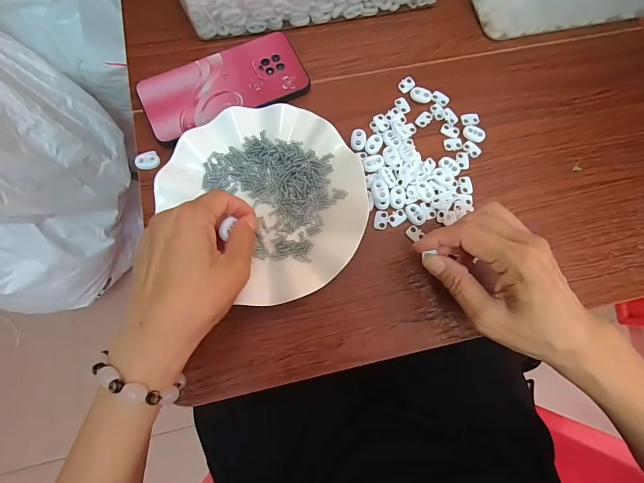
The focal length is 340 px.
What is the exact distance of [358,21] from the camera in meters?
0.383

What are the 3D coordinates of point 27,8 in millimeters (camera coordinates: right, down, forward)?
(-500, -396, 569)

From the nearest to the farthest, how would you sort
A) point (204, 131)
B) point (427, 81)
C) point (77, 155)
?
point (204, 131) < point (427, 81) < point (77, 155)

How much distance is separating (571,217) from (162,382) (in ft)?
1.261

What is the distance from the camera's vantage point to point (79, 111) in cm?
53.7

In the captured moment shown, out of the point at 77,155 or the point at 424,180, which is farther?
the point at 77,155

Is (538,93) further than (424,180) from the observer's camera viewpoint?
Yes

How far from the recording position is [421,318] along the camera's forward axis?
0.306m

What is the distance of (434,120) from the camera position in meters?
0.352

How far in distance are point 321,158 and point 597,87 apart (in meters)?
0.322

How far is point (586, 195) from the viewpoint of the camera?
1.124 ft

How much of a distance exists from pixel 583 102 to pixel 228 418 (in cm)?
53.1

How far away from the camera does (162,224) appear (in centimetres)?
21.9

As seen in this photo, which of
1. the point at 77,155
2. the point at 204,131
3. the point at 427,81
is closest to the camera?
the point at 204,131

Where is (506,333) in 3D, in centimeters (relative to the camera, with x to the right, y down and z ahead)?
(12.9, 6.4, 23.5)

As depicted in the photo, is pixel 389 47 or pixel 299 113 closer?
pixel 299 113

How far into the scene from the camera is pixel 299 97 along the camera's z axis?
0.355m

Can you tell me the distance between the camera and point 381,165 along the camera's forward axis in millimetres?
331

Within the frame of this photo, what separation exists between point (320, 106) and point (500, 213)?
20.6cm

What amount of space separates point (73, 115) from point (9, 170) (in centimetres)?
13.8

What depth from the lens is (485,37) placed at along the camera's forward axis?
381 millimetres

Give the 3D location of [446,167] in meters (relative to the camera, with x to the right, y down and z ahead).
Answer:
(0.124, -0.074, 0.335)

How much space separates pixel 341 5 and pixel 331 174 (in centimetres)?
19.6
